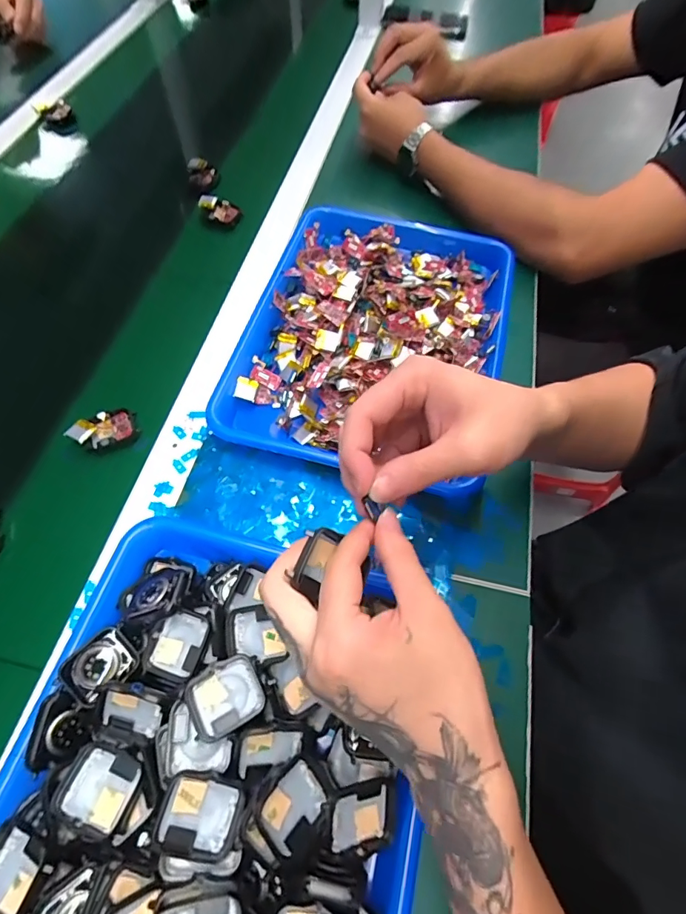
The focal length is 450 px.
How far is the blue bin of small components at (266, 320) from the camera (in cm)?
45.3
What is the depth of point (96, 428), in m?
0.400
